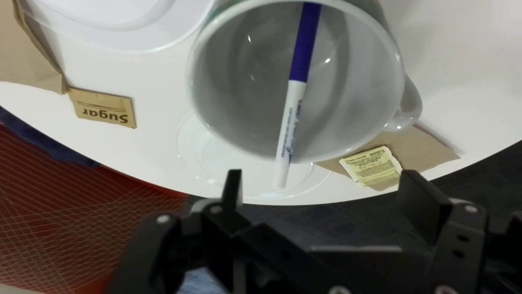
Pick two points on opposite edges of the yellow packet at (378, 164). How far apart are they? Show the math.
Real size: about 5.6 cm
Endpoints: (349, 174), (397, 159)
Apparent size = sqrt((397 - 349)^2 + (174 - 159)^2) = 50 px
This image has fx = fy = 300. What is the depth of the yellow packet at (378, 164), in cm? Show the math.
Distance from the camera = focal length * real size / apparent size = 300 * 5.6 / 50 = 33.6 cm
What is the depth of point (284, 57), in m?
0.24
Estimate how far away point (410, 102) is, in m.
0.20
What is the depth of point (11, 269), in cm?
74.6
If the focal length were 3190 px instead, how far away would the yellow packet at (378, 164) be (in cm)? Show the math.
Distance from the camera = focal length * real size / apparent size = 3190 * 5.6 / 50 = 357.3 cm
